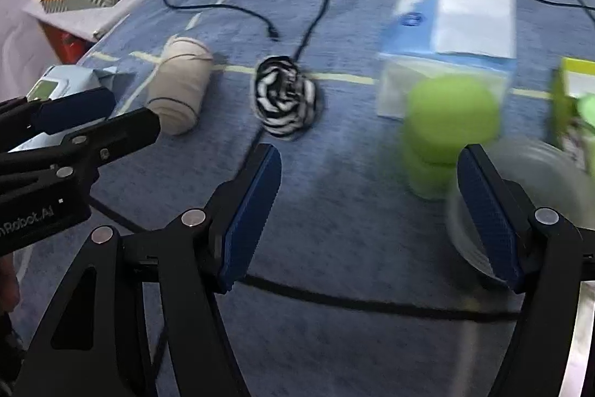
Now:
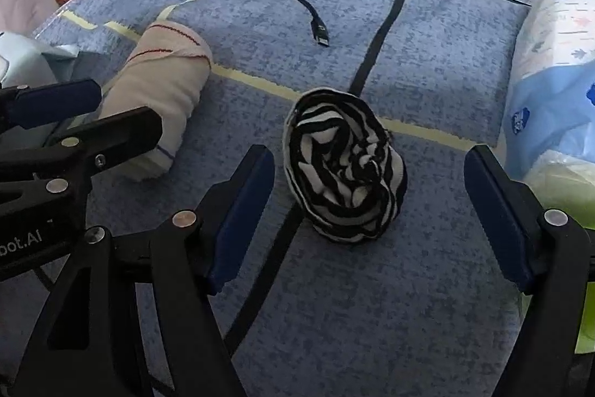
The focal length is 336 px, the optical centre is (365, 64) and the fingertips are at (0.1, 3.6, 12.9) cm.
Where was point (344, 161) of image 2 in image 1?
[282, 92]
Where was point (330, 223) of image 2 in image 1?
[275, 124]
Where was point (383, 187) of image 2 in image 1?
[301, 97]
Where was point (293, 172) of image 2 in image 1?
[256, 105]
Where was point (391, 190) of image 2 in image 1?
[305, 99]
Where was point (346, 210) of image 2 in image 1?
[282, 114]
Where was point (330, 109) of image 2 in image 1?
[273, 65]
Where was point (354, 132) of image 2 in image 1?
[285, 74]
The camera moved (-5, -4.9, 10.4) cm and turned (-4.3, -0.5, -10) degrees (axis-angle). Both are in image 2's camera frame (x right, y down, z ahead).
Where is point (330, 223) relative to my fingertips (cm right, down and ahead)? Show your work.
Same point in image 1: (275, 124)
Lens distortion: too large to triangulate
Depth ≈ 11.9 cm
Right of the camera ≈ -1.4 cm
Down from the camera ≈ 6.1 cm
Offset = (right, down, depth) − fingertips = (-1.4, 6.1, 11.9) − (0.1, 3.6, 12.9) = (-1.5, 2.5, -1.0) cm
Would closing now pinch that exact spot? no
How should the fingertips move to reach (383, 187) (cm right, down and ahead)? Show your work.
Same point in image 1: (301, 97)
Lens distortion: small
Corrected for the turn = (301, 97) rotated by (4.3, 0.5, 10) degrees = (302, 60)
Parallax in y = 60 − 187 = -127 px
Pixels from centre = 60 − 64 = -4 px
Depth = (focal length × move down − pixels from centre × move ahead) / parallax = (336 × (-4.9) − (-4) × 10.4) / (-127) = (-1646.4 − (-41.6)) / (-127) = -1604.8 / (-127) = 12.6 cm
Right of the camera ≈ 0.7 cm
Down from the camera ≈ 4.8 cm
Offset = (right, down, depth) − fingertips = (0.7, 4.8, 12.6) − (0.1, 3.6, 12.9) = (0.6, 1.2, -0.3) cm
Would closing now pinch that exact spot? maybe
